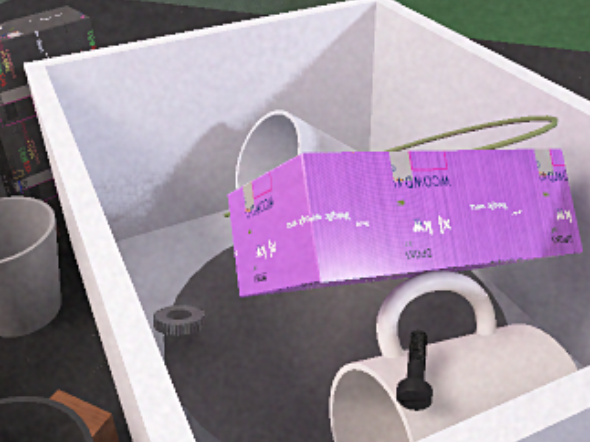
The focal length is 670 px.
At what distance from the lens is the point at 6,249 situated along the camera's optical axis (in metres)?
0.52

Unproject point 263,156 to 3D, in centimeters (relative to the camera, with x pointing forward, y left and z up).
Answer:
(56.1, 2.6, 5.5)

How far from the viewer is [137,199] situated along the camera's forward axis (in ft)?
1.85

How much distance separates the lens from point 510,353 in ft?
1.11

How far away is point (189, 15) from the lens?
104.6 cm

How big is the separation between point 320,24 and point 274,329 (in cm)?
25.1

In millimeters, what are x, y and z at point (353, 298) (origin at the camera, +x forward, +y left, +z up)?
(508, -43, -58)

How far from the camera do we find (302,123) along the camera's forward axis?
20.04 inches

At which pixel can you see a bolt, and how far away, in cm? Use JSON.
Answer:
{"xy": [415, 388], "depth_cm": 28.8}

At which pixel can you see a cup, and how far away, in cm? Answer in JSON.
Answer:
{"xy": [13, 282], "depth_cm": 45.5}

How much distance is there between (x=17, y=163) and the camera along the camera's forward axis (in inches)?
20.90

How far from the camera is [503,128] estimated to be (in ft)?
1.51

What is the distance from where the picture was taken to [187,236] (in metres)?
0.58

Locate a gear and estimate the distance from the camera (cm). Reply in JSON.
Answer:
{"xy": [174, 318], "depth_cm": 46.1}
